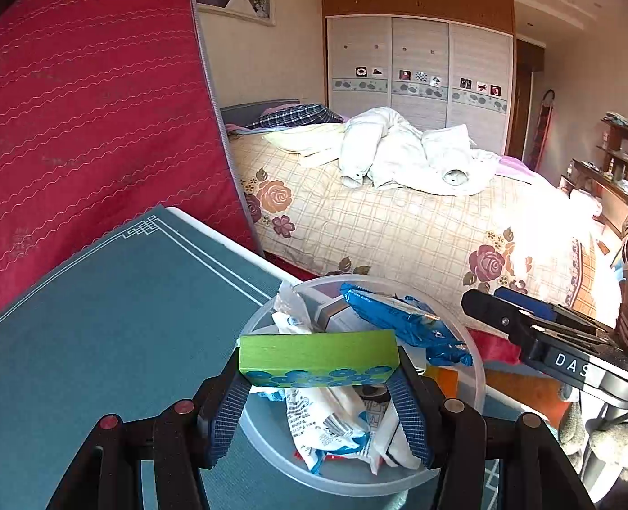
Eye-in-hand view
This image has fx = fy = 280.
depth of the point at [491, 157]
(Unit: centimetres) 99.3 cm or so.
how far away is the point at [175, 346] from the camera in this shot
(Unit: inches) The point at [175, 346] sits about 10.4 in away.
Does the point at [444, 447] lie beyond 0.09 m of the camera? no
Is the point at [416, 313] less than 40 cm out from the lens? yes
